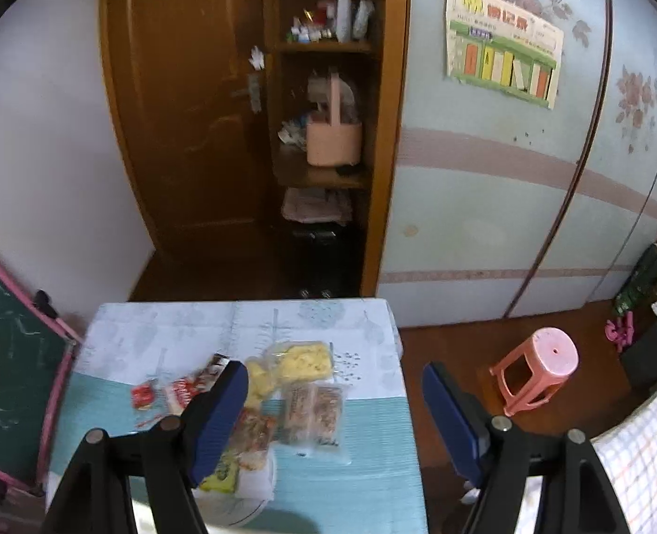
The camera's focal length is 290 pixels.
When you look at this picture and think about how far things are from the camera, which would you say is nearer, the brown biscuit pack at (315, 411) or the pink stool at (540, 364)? brown biscuit pack
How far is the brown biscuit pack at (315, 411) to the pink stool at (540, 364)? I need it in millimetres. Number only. 906
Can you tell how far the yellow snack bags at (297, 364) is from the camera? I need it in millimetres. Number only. 401
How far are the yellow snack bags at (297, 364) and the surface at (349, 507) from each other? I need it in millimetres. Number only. 223
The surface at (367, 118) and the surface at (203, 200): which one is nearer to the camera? surface at (367, 118)
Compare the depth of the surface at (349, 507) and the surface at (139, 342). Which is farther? surface at (139, 342)
